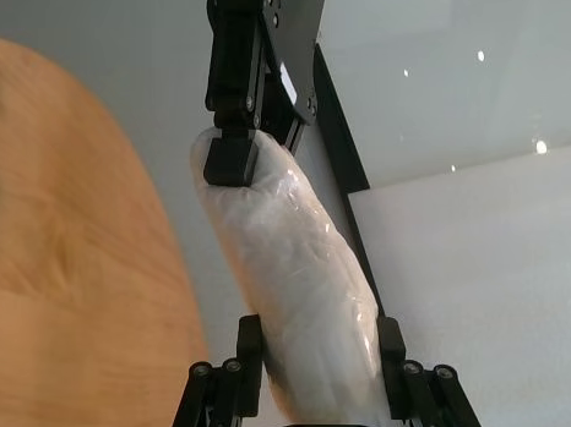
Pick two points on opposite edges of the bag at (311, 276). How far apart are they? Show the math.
Actual size: about 4.2 cm
Endpoints: (245, 301), (356, 260)
Size in pixels = sqrt((356 - 245)^2 + (301 - 260)^2) = 118 px
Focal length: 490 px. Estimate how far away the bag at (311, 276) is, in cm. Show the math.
Distance = focal length * actual size / size in pixels = 490 * 4.2 / 118 = 17.4 cm
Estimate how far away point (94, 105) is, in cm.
43.7
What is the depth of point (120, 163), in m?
0.475
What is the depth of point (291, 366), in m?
0.150
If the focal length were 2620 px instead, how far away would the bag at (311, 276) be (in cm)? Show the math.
Distance = focal length * actual size / size in pixels = 2620 * 4.2 / 118 = 93.3 cm
